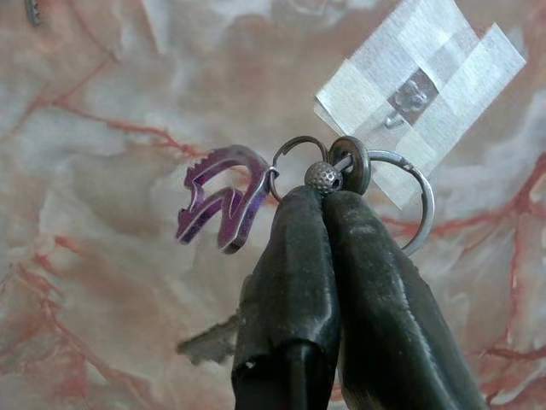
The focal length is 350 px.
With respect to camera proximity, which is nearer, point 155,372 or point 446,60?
point 446,60

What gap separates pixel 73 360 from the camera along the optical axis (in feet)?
0.893

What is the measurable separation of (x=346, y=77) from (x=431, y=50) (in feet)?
0.167

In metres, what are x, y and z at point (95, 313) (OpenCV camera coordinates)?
(-0.130, 0.086, 0.252)

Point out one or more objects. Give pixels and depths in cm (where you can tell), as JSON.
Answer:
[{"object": "empty hook", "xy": [405, 97], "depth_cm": 20.7}, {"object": "purple metal charm", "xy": [219, 206]}]

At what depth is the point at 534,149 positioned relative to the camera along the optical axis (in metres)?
0.237

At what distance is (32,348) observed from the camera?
261mm

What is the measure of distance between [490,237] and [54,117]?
312 millimetres

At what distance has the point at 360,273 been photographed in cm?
6.1

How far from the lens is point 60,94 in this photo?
7.13 inches

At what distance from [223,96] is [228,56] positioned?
0.068ft

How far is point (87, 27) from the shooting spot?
0.169 meters

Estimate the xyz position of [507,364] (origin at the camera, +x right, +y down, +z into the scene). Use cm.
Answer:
(21.5, 15.4, 31.1)

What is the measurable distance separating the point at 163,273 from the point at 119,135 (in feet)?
0.334

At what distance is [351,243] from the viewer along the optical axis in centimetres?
6.6

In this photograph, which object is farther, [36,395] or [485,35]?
[36,395]

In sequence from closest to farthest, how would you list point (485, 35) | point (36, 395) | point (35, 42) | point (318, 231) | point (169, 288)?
point (318, 231)
point (35, 42)
point (485, 35)
point (169, 288)
point (36, 395)

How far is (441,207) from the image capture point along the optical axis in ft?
0.814
